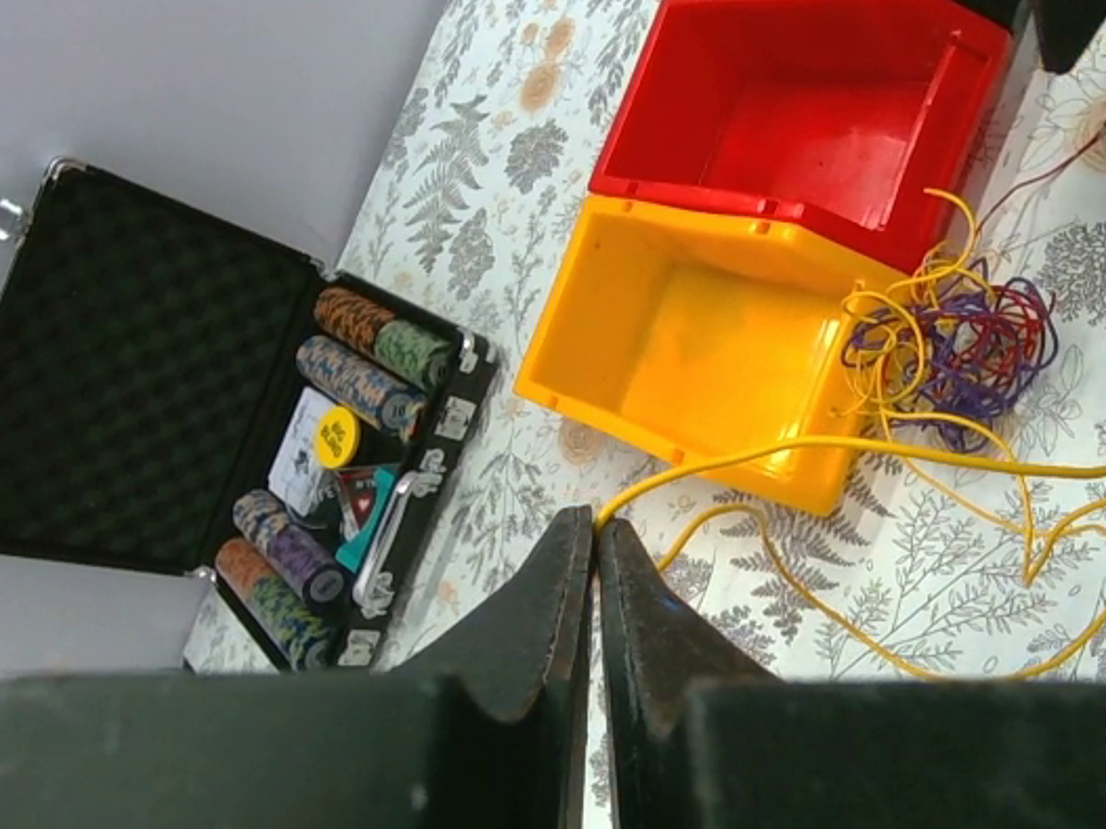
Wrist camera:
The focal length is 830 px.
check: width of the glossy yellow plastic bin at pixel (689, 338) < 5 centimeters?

no

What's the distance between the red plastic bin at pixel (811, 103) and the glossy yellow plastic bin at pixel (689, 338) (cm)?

15.0

